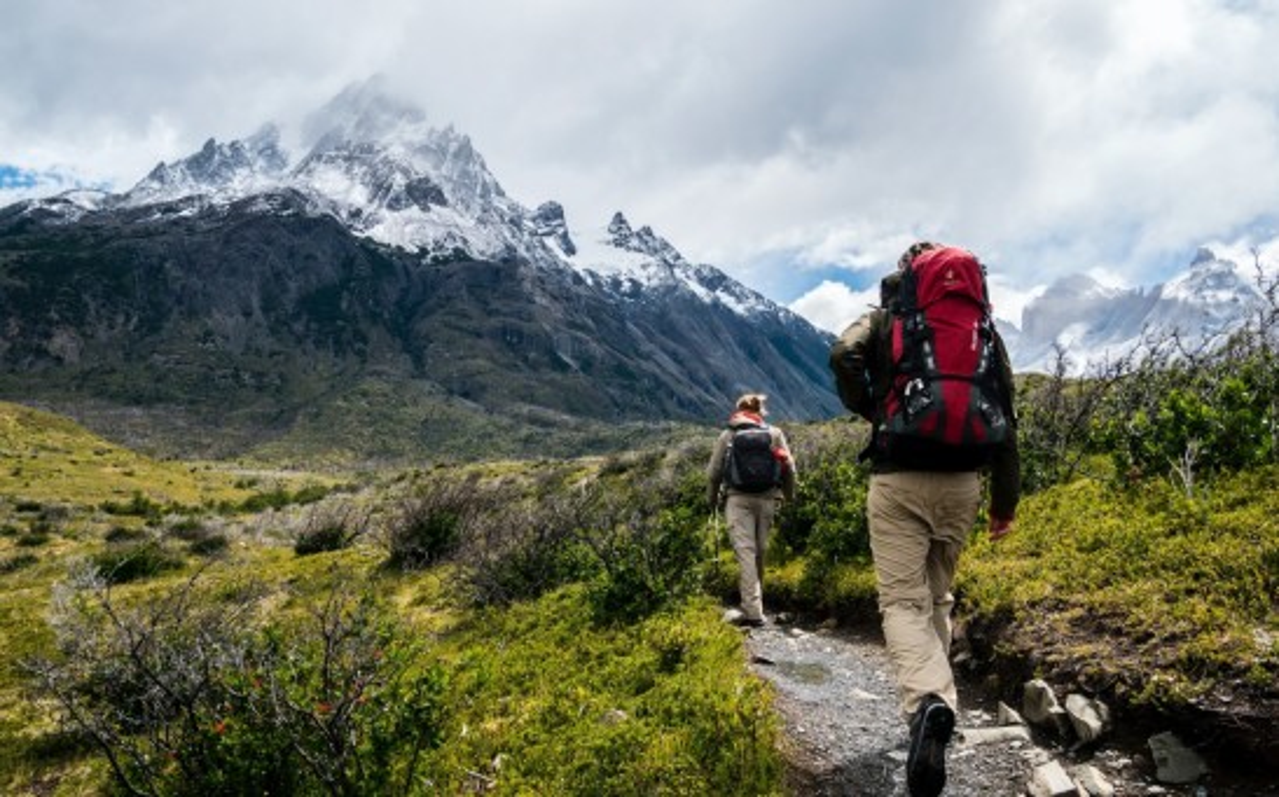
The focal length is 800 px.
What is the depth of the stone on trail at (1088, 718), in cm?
523.0
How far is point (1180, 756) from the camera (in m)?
4.65
